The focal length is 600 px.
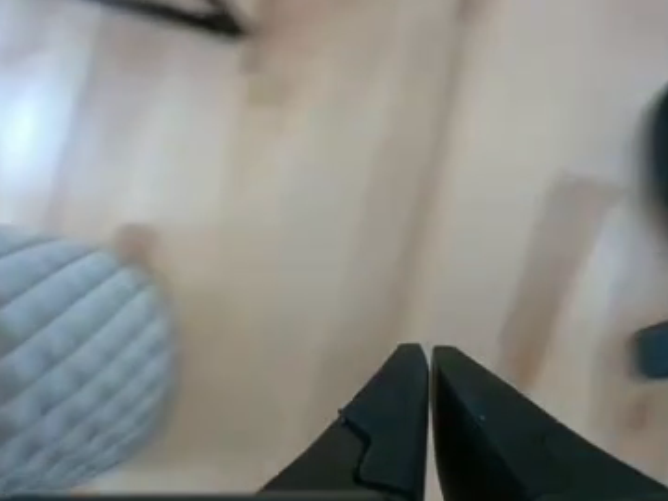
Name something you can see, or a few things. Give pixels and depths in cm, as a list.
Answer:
- small potted plant [36,372]: 22.8 cm

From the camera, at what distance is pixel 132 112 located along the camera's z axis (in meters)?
0.354

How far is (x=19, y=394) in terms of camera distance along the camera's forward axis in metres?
0.221

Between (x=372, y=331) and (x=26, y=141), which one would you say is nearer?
(x=372, y=331)

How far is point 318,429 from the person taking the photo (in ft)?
0.997

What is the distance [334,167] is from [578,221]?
0.124m

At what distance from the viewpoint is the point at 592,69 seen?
0.283 metres

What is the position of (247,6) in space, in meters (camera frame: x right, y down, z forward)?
(-0.047, -0.135, 0.340)

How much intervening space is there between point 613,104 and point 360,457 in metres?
0.267

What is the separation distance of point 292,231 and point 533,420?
253mm

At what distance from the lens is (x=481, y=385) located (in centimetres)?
8.5

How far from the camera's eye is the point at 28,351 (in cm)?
22.6

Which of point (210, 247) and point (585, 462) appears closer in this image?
point (585, 462)

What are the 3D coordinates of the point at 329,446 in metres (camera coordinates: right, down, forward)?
(0.000, 0.022, 0.067)

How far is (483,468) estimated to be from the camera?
0.225ft

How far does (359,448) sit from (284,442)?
25.5 centimetres

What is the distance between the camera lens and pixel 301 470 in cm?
6.1

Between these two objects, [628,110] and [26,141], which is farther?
[26,141]
